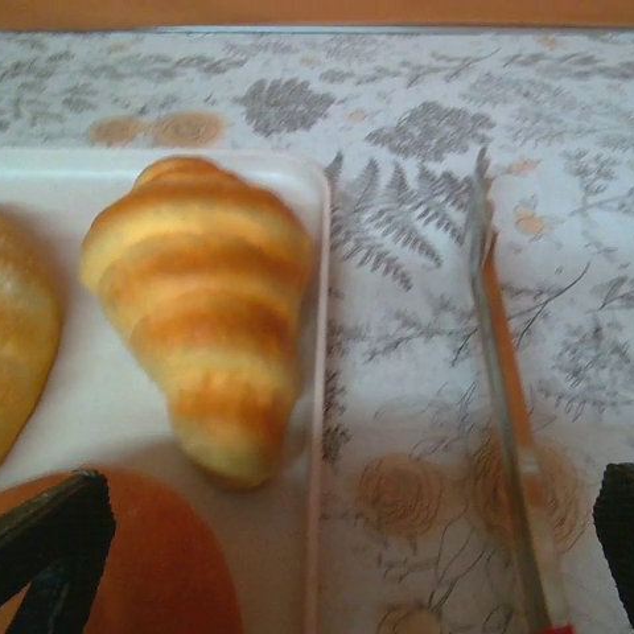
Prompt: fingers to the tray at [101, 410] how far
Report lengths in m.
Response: 0.120 m

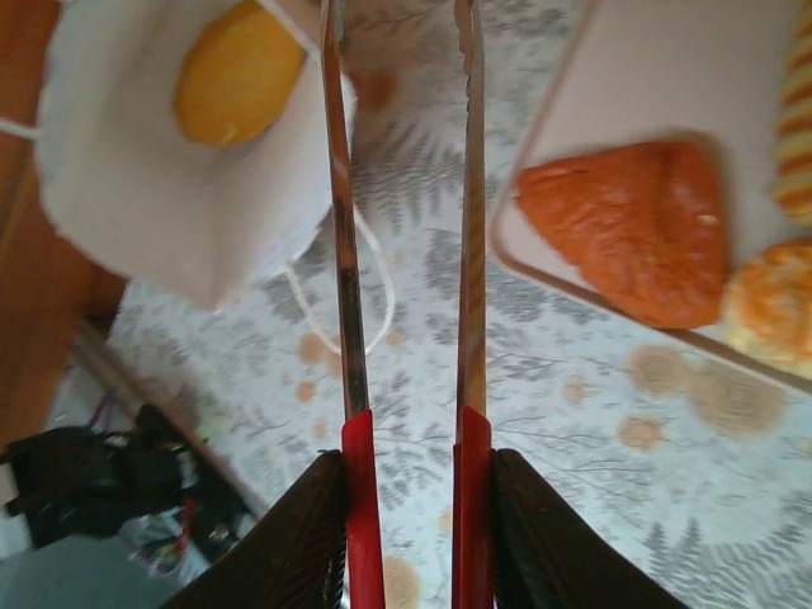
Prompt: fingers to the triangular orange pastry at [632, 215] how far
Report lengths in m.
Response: 0.223 m

